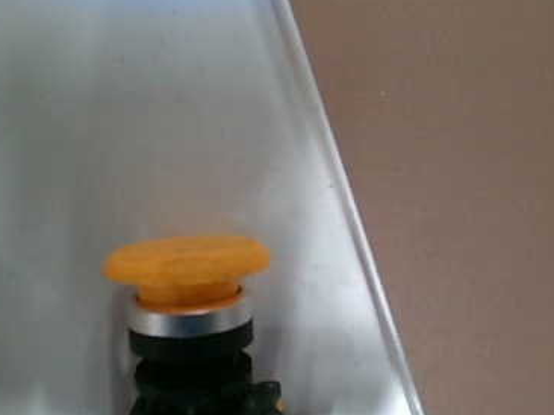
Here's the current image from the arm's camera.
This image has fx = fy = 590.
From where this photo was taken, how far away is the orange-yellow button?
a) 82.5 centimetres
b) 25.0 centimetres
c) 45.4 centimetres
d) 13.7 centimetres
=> d) 13.7 centimetres
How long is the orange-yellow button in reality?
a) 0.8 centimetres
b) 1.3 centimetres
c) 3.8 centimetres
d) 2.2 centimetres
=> c) 3.8 centimetres
